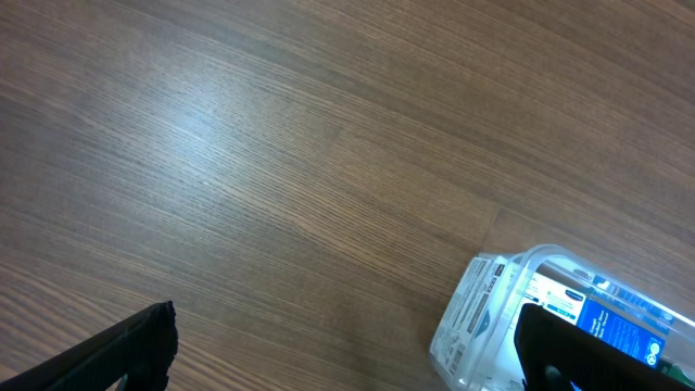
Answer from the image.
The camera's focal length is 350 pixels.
Quick one: depth of the surface at (568,28)? 34.8 cm.
How much further away from here is the surface at (356,50) than the surface at (602,288)? 5.5 cm.
Looking at this photo, what's the depth of the surface at (204,248)? 29.4 cm.
